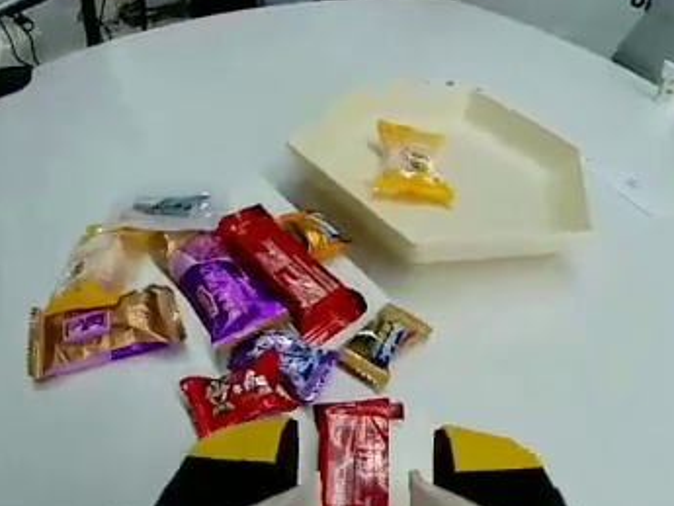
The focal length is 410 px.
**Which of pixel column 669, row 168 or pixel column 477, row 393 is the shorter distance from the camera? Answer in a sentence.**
In this photo, of pixel column 669, row 168 and pixel column 477, row 393, the one closer to the camera is pixel column 477, row 393.

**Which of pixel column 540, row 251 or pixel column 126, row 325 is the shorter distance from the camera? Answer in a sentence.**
In this photo, of pixel column 540, row 251 and pixel column 126, row 325, the one closer to the camera is pixel column 126, row 325.

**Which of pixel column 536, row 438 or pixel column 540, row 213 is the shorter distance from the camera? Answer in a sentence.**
In this photo, of pixel column 536, row 438 and pixel column 540, row 213, the one closer to the camera is pixel column 536, row 438.

